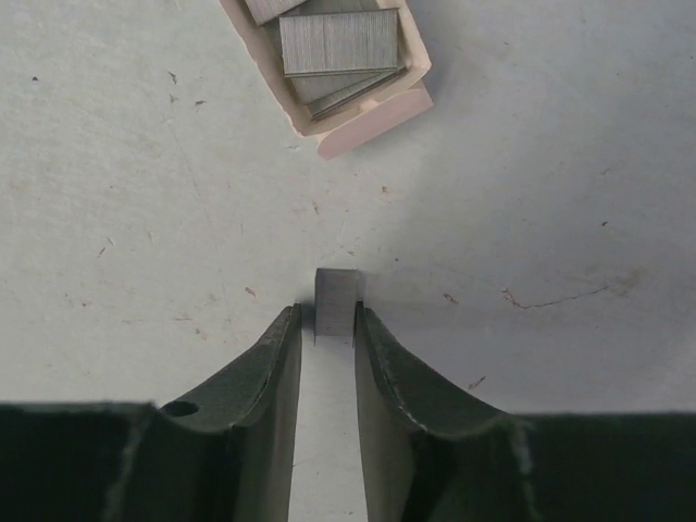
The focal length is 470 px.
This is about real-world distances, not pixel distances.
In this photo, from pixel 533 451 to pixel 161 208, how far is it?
125mm

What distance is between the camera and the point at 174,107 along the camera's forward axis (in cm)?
11.9

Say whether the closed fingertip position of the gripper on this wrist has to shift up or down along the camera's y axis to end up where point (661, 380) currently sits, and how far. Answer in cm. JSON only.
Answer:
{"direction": "down", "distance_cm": 2.4}

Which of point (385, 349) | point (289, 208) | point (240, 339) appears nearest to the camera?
point (385, 349)

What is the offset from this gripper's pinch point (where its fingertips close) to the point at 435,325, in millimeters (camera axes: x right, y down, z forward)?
(35, 4, 4)

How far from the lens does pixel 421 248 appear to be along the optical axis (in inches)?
5.48

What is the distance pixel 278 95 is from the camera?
0.349 feet

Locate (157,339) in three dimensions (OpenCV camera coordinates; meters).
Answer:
(-0.065, 0.027, 0.157)

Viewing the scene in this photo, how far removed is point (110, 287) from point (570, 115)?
14.2 cm

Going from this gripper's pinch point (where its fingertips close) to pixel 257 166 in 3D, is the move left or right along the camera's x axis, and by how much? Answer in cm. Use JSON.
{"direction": "left", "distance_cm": 1.8}

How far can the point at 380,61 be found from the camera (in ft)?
0.346

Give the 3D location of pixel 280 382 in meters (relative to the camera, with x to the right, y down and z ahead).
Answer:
(-0.013, 0.023, 0.087)

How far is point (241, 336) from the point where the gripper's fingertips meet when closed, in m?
0.031

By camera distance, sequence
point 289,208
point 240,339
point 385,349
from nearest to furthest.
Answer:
point 385,349, point 289,208, point 240,339

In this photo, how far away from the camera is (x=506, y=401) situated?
0.556 ft

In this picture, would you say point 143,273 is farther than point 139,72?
Yes

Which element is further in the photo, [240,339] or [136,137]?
[240,339]

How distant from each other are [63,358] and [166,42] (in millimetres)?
116

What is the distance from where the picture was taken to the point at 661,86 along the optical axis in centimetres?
11.6

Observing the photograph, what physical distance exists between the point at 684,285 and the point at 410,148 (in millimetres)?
95

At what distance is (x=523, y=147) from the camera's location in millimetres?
124

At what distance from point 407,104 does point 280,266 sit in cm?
6.3

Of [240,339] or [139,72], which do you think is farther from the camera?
[240,339]

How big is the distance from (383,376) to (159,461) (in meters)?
0.060

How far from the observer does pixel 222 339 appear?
0.157 meters

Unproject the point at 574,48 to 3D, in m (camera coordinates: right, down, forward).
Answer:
(0.054, -0.050, 0.112)

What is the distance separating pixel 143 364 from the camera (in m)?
0.163
